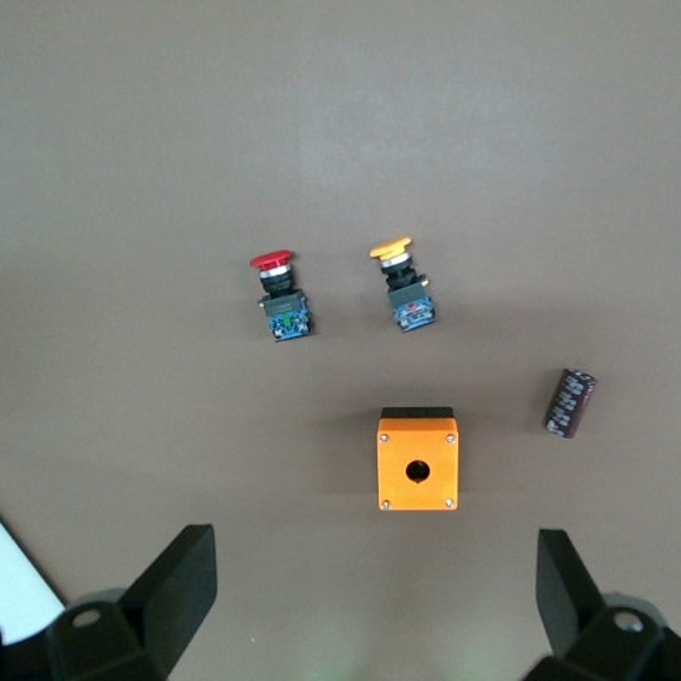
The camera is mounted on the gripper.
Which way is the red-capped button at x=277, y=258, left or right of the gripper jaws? Should be left.
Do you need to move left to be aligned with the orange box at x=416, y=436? No
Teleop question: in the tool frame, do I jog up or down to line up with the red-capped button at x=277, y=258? Go up.
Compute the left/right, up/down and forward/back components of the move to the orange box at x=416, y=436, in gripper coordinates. Shift 0.5 inches right, 2.3 inches down and 12.4 inches forward.
